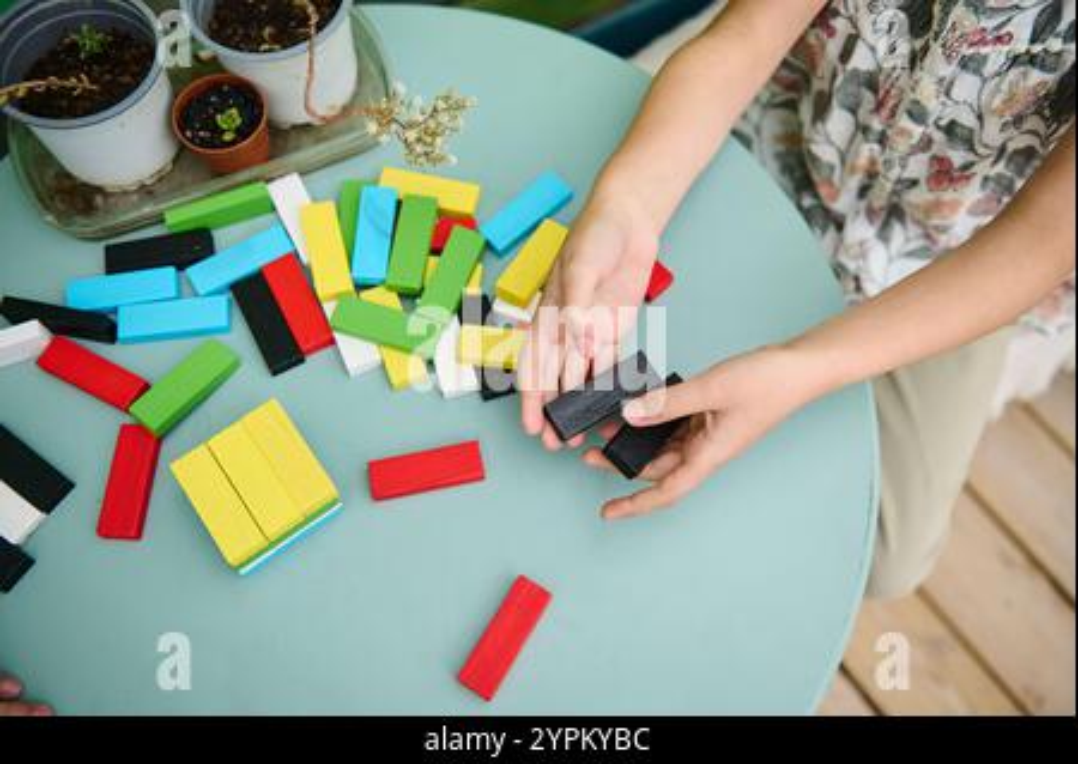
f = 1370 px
**Question:** To grasp the black wooden block located at (600,396), what opening width is needed? A rough figure will do.
**Answer:** about 25 mm

**Question:** What would you say the width of the red wooden block located at (504,638) is? A rough figure will do.
**Answer:** about 23 mm

**Question:** Verify: width of the yellow wooden block located at (219,506) > 15 mm? Answer yes or no.
**Answer:** yes

